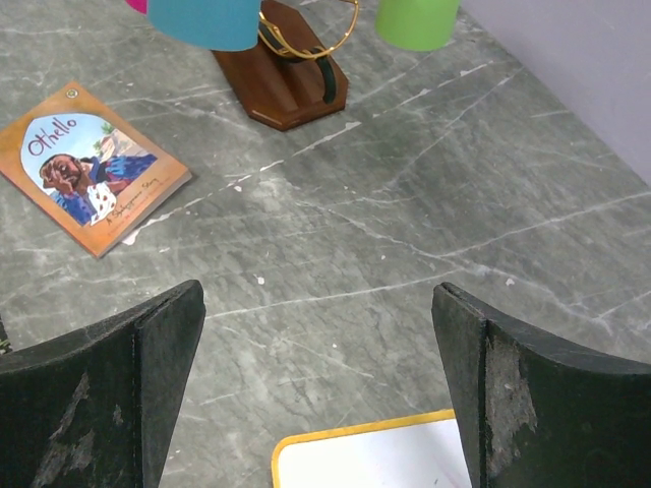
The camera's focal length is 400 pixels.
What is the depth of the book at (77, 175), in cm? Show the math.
Actual size ≈ 13.1 cm
Edges: (45, 211), (126, 121)
Size in pixels = √((126 − 45)² + (211 − 121)²) = 121 px
Distance from the camera = focal length × actual size / size in pixels = 400 × 13.1 / 121 = 43.3 cm
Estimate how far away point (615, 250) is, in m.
0.463
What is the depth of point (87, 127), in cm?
45.2
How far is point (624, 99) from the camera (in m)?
0.488
